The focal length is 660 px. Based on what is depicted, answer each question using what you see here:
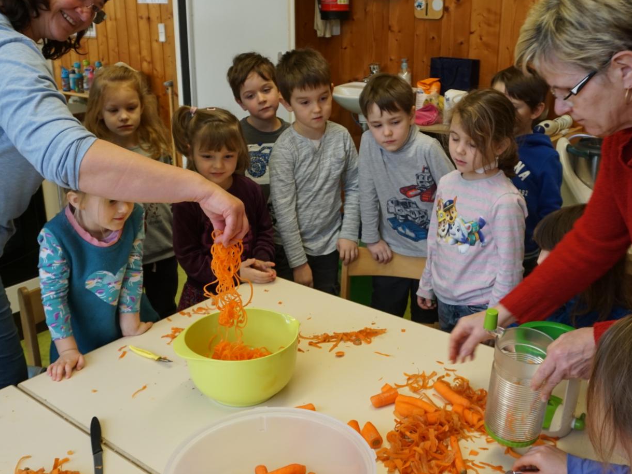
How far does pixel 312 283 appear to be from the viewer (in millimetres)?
2514

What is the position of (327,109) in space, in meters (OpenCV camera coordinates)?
(0.05, -0.47, 2.41)

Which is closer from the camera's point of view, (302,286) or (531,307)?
(531,307)

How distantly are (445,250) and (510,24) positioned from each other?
99.6 inches

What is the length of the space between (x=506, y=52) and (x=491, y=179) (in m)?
2.44

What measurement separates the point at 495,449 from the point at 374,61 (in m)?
3.92

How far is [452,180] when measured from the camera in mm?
2048

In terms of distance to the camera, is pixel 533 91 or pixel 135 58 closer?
pixel 533 91

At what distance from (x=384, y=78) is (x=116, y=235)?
108 cm

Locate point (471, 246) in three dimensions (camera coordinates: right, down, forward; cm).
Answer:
(47, 3, 196)

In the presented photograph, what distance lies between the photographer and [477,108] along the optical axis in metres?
1.87

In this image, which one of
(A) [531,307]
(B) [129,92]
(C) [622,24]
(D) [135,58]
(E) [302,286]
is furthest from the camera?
(D) [135,58]

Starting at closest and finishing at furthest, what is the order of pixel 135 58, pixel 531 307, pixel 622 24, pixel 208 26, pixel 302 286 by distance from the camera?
pixel 622 24, pixel 531 307, pixel 302 286, pixel 208 26, pixel 135 58

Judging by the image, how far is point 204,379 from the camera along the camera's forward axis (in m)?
1.27

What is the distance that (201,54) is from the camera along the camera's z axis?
4.75m

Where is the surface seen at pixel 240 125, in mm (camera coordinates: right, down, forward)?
(-287, -430, 2521)

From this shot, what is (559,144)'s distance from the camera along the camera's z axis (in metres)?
3.25

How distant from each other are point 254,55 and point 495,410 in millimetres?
1895

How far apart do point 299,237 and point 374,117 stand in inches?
20.2

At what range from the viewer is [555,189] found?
2.35 meters

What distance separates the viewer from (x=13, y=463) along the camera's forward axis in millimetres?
1165

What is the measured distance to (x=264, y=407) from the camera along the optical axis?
44.9 inches
